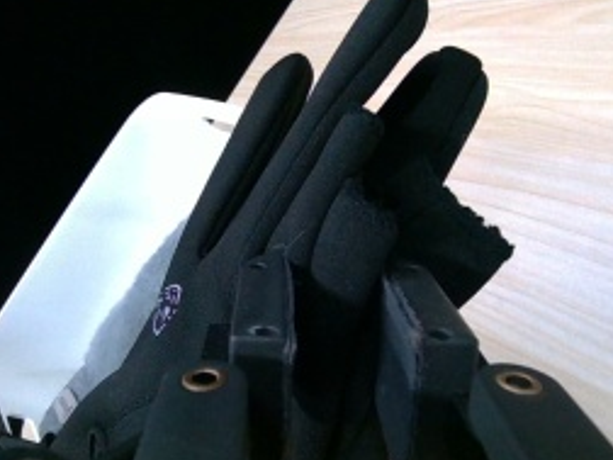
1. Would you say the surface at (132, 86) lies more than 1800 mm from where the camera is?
no
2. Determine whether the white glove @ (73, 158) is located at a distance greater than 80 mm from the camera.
not in the image
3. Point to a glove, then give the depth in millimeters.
(297, 183), 105 mm
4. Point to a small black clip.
not found
